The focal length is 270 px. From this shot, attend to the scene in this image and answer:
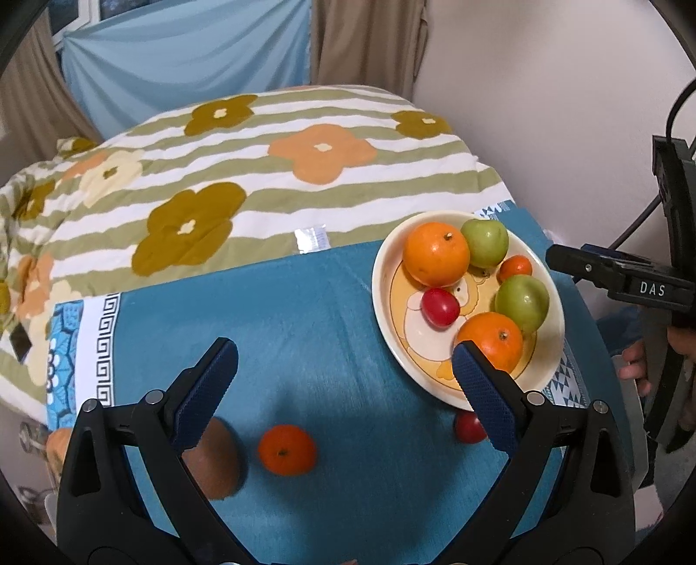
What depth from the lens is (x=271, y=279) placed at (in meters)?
0.242

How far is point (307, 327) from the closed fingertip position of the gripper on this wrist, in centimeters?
9.3

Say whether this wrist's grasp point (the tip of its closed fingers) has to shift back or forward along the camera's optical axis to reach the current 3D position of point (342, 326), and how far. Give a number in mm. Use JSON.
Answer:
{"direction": "forward", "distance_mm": 89}

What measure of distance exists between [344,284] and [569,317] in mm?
271

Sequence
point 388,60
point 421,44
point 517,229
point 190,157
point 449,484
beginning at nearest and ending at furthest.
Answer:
point 449,484
point 517,229
point 190,157
point 421,44
point 388,60

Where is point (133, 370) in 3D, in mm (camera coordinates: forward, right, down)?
(170, -191, 95)

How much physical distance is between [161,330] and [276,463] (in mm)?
157

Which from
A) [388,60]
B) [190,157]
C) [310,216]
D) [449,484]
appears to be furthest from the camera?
[388,60]

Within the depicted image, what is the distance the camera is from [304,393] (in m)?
0.185

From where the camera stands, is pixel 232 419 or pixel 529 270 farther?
pixel 529 270

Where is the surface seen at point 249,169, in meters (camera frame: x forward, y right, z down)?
(0.605, -0.241, -0.241)

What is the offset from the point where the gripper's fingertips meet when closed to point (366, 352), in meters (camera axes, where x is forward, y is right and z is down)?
(0.077, 0.017, 0.035)

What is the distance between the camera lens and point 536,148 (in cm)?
64.0

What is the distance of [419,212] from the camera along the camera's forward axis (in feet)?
1.866

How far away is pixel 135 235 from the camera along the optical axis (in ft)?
1.594

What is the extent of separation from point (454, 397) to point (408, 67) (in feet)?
4.565

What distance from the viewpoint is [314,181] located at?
0.607m

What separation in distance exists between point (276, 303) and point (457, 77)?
1138mm

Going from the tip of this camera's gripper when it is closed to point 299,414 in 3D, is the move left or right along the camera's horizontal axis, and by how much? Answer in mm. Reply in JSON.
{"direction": "left", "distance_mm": 34}

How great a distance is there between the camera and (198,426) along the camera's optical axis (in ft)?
0.217

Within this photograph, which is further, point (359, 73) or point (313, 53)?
point (359, 73)

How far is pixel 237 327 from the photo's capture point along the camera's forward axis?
0.691ft

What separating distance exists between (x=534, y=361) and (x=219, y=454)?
0.879ft

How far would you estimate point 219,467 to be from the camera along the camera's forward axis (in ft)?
0.398

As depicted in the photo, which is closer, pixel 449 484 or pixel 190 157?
pixel 449 484

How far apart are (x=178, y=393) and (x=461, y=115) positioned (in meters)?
1.197

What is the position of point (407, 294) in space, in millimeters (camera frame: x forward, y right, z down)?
(233, 55, 25)
